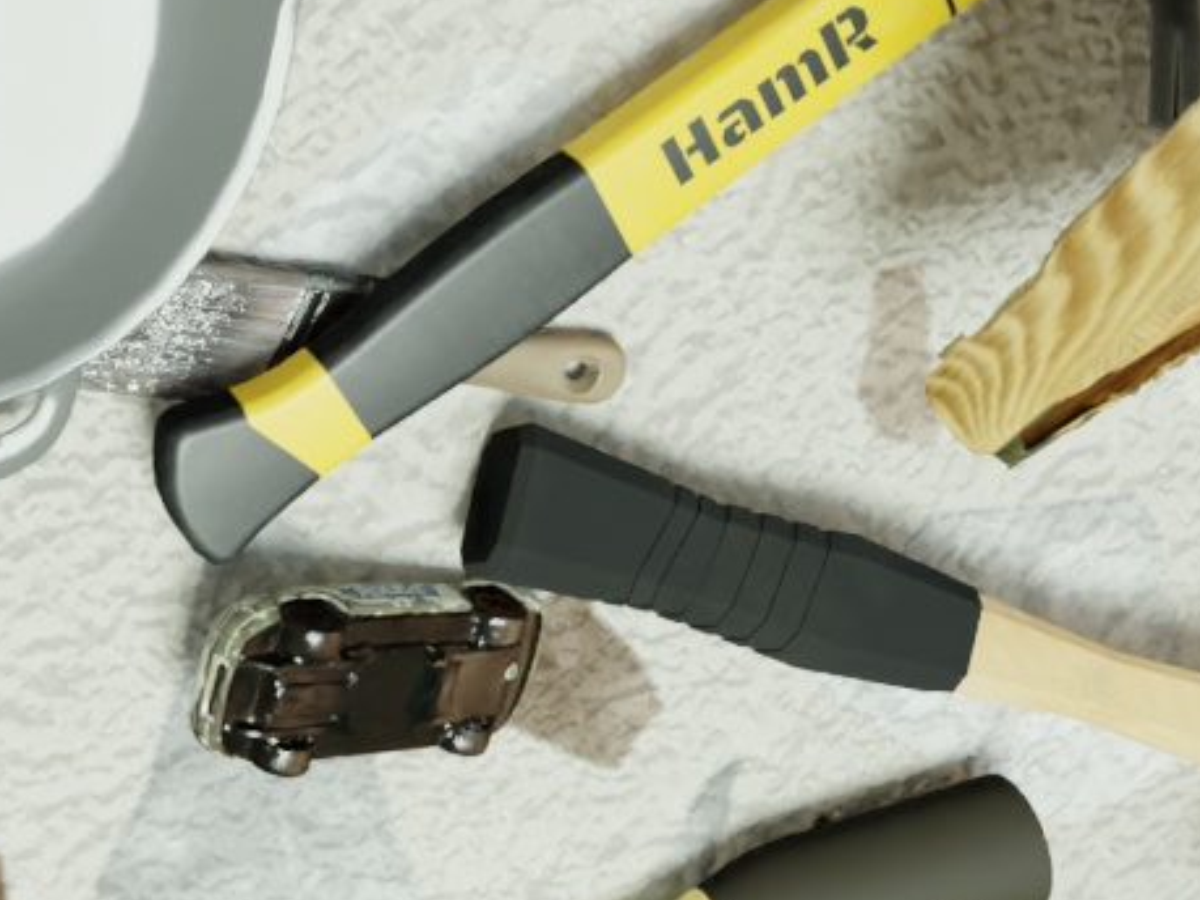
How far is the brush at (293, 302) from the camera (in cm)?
61.6
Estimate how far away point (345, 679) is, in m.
0.63
